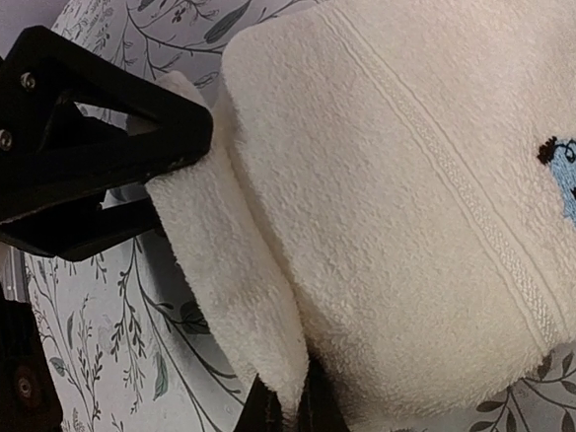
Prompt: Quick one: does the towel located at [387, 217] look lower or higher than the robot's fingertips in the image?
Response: higher

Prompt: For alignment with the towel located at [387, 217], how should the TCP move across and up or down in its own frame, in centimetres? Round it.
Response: right: 3 cm, up: 5 cm

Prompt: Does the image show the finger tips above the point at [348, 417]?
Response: yes

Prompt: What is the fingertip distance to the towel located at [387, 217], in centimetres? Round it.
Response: around 5 cm

